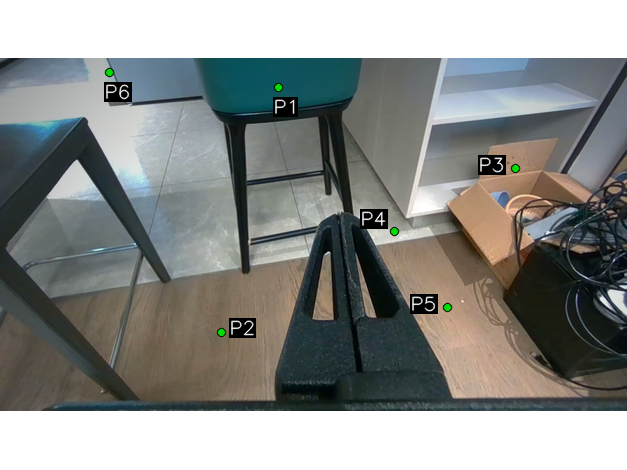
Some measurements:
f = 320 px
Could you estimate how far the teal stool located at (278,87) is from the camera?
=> 0.685 m
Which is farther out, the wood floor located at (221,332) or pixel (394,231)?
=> pixel (394,231)
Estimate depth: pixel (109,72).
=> 2.114 m
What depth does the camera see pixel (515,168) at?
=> 1.064 m
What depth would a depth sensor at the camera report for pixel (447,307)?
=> 0.957 m
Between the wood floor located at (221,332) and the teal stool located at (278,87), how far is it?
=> 0.673 m
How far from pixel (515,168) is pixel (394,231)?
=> 0.450 m
